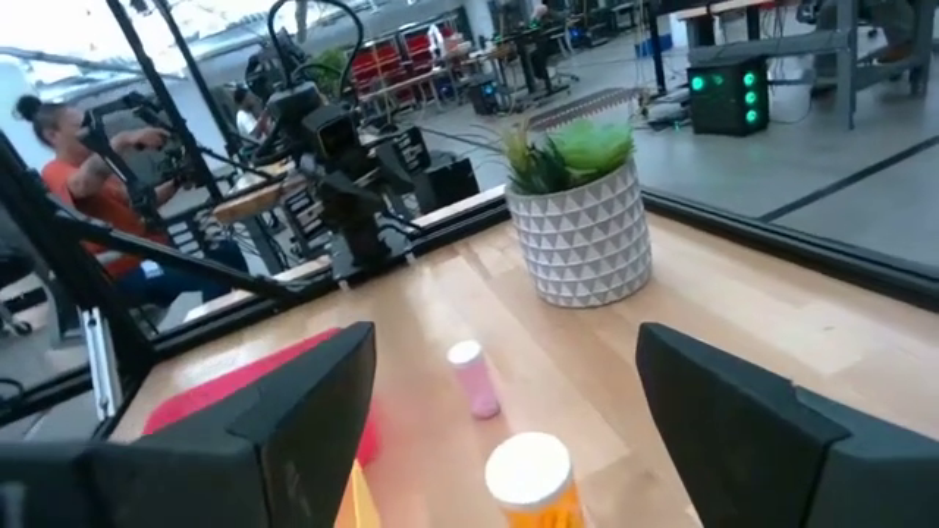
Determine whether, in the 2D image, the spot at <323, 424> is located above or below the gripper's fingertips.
below

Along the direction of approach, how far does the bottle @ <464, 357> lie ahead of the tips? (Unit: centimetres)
approximately 21.8 cm

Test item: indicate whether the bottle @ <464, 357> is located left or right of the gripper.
left

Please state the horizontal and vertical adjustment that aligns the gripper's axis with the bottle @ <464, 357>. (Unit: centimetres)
left by 1.3 cm, then down by 14.0 cm

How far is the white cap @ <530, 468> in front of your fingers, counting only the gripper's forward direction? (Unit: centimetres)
approximately 9.6 cm

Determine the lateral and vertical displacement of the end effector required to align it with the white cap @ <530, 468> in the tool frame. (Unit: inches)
right by 0.9 in, then down by 5.1 in

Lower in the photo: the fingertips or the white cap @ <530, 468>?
the white cap @ <530, 468>

